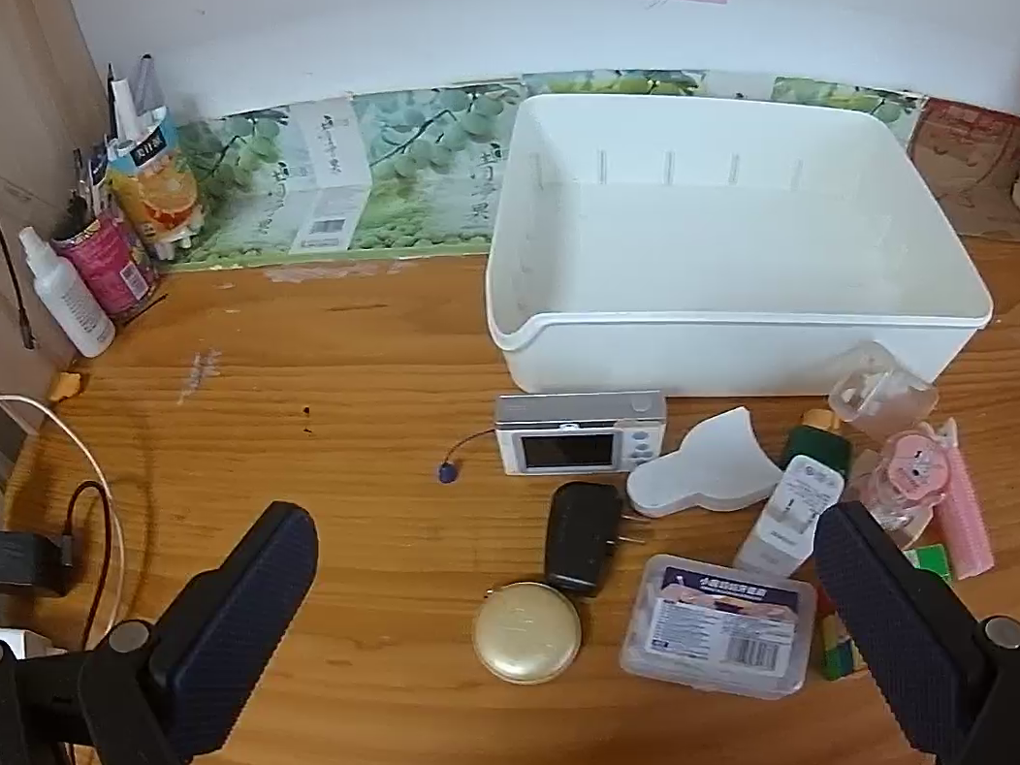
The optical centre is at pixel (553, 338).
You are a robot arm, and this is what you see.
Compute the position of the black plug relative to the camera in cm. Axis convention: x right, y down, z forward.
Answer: [1.2, 10.3, 29.1]
